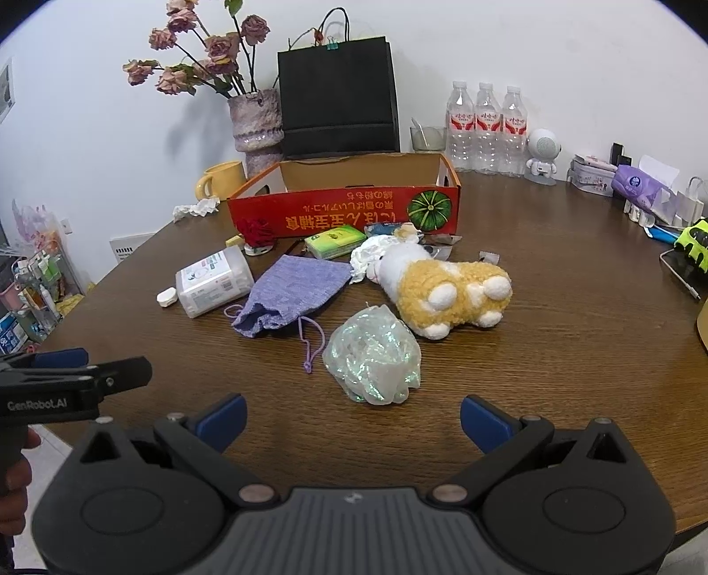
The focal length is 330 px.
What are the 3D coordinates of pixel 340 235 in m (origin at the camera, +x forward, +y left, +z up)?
(0.407, 0.019, 0.104)

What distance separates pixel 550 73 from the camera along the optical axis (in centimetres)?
51.2

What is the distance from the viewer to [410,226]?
0.42m

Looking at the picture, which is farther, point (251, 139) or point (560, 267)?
point (251, 139)

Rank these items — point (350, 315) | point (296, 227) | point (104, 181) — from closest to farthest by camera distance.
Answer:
point (350, 315) < point (296, 227) < point (104, 181)

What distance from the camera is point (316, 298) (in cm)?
31.6

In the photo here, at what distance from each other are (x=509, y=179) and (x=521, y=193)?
10.6cm

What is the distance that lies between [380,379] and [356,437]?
0.159 ft

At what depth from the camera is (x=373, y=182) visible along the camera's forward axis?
2.012ft

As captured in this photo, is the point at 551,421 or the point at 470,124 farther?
the point at 470,124

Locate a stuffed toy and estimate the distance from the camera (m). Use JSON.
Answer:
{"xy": [442, 291], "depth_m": 0.245}

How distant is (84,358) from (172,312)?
5.84 inches

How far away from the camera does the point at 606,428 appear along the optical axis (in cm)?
7.0

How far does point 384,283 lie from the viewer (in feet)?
1.01

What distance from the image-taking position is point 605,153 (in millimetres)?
590

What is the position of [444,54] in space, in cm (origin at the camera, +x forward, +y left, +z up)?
(56.1, -20.7, 61.3)

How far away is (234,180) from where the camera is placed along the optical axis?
26.66 inches

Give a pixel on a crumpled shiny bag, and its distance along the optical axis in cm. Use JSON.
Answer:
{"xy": [374, 356], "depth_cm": 20.2}

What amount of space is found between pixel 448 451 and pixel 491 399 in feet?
0.18
